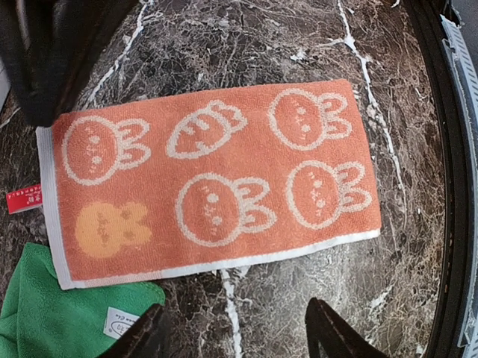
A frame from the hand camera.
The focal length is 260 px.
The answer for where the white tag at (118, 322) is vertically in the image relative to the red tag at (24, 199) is down.
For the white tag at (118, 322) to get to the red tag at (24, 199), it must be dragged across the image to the left.
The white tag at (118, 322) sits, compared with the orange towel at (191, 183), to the left in the photo.
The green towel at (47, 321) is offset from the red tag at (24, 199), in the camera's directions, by 39 mm to the right, 92 mm down and 31 mm back.
